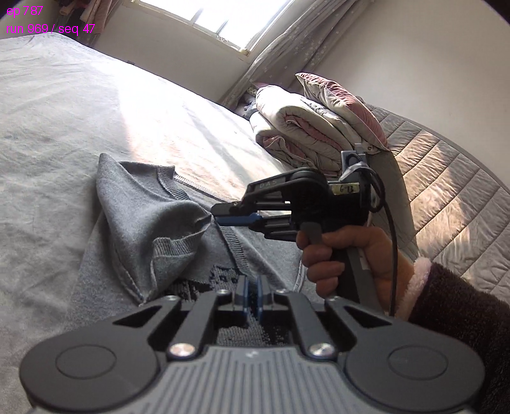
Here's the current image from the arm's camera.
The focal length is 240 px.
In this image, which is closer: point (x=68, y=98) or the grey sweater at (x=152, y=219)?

the grey sweater at (x=152, y=219)

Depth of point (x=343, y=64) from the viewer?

approximately 176.0 centimetres

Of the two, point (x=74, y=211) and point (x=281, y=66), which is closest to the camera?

point (x=74, y=211)

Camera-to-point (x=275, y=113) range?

approximately 90.6 centimetres

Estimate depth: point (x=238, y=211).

approximately 27.0 centimetres

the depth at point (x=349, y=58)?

approximately 170.7 centimetres

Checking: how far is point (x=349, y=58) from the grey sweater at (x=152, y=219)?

approximately 237.4 centimetres

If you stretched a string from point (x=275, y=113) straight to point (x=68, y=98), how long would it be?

approximately 77.3 centimetres

